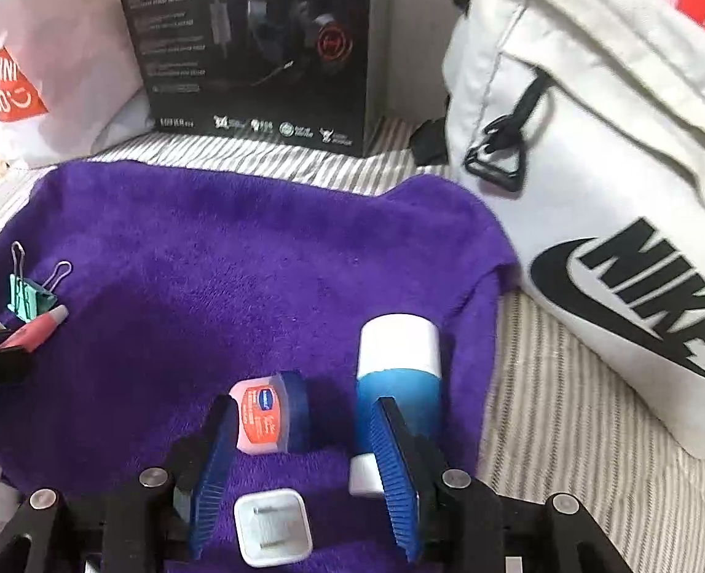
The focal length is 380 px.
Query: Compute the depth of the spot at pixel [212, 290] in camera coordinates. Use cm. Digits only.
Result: 20.7
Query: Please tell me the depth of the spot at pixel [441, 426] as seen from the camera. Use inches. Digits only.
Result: 5.7
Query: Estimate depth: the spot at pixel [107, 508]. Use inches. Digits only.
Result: 2.1
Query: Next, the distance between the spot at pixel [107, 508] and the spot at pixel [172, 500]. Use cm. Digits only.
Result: 1.5
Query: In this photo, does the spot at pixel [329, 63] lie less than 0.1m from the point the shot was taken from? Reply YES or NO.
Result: NO
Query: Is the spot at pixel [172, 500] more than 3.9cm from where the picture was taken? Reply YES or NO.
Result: YES
